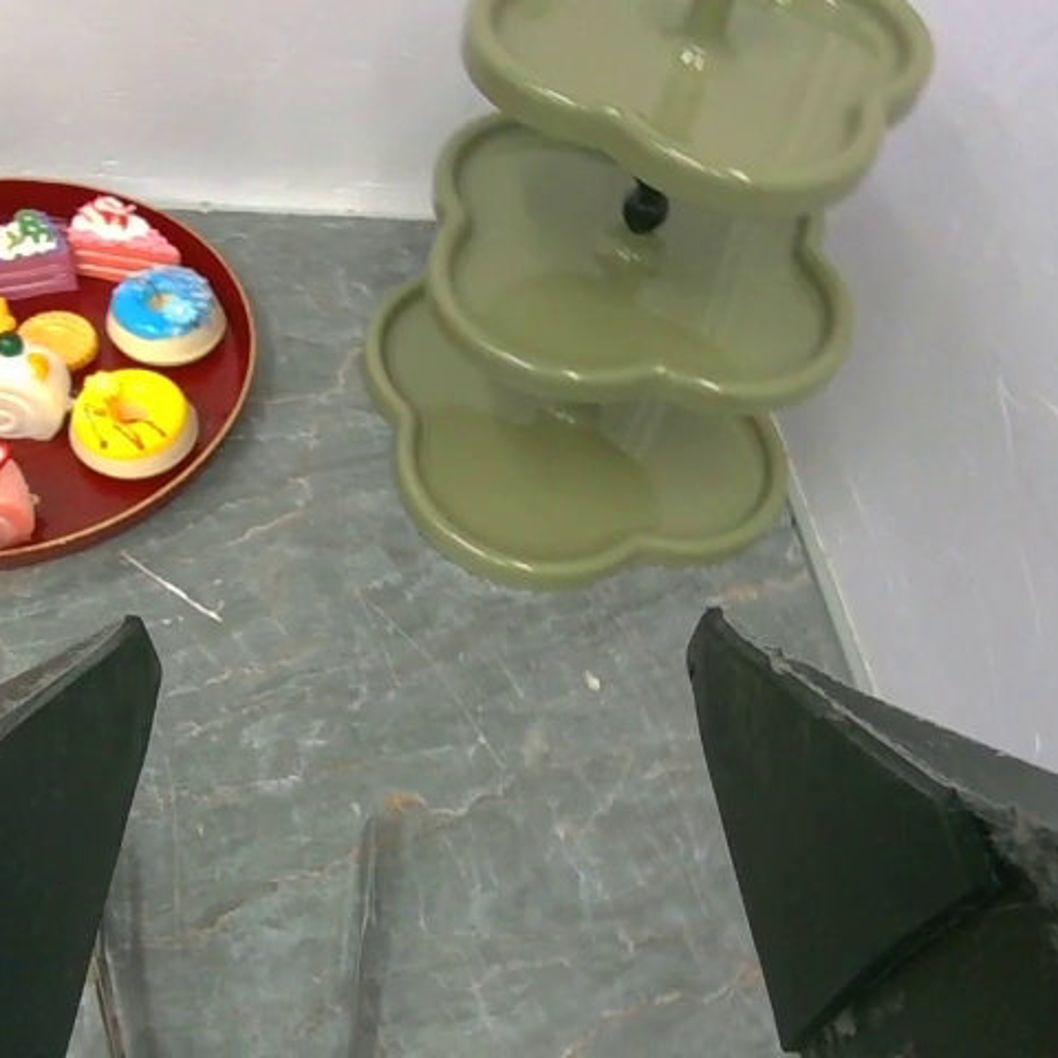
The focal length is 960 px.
**Question:** Quick check: is the yellow donut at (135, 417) narrow enough for fingers that open to 4 cm?
A: No B: Yes
**Answer:** A

**Question:** In comparison with the green three-tier stand at (620, 318), is the yellow donut positioned left or right in the photo?
A: right B: left
**Answer:** B

**Question:** Which way across the photo must the cake slice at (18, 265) be dragged so that it reaches the green three-tier stand at (620, 318)? Choose right or left.
A: left B: right
**Answer:** B

